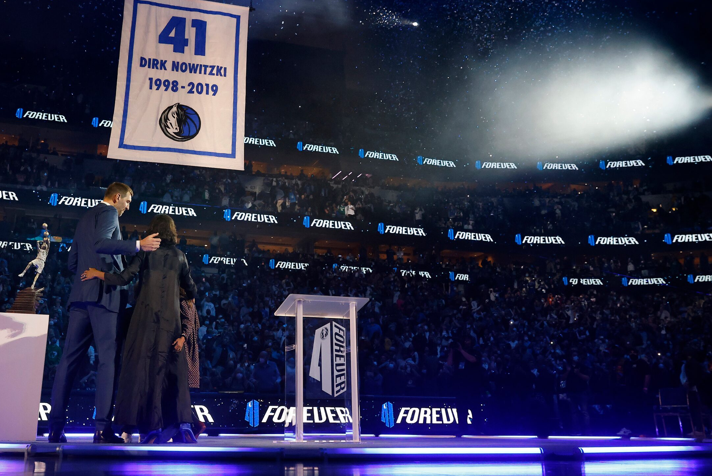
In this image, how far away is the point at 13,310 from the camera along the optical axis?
403 centimetres

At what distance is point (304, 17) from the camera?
738 inches

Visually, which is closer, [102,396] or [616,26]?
[102,396]

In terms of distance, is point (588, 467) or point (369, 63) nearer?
point (588, 467)

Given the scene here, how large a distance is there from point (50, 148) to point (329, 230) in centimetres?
1058

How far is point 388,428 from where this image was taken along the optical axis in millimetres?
7622

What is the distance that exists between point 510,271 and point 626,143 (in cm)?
905

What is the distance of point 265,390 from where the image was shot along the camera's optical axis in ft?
27.2

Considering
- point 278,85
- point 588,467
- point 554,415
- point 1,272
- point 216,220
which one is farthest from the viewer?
point 278,85

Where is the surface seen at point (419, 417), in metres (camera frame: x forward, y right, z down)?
(7.92, 0.80, 2.28)

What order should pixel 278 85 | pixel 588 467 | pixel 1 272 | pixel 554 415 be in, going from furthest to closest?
1. pixel 278 85
2. pixel 1 272
3. pixel 554 415
4. pixel 588 467

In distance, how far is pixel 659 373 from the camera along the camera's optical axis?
10274 mm

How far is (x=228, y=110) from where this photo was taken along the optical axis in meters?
5.57

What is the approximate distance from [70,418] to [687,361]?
7.84 m

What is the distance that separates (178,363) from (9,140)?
21790 millimetres

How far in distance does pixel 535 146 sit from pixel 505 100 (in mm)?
3771

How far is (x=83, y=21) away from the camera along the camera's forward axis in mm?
17350

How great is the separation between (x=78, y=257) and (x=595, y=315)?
17773mm

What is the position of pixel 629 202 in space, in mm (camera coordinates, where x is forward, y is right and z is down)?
(24468, 10735, -1428)

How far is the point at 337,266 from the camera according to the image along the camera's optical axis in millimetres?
19961

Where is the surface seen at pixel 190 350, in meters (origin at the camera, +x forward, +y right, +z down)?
(4.24, -1.15, 0.78)

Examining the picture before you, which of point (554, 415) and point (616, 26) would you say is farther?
point (616, 26)

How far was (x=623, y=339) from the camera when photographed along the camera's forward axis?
1610 centimetres
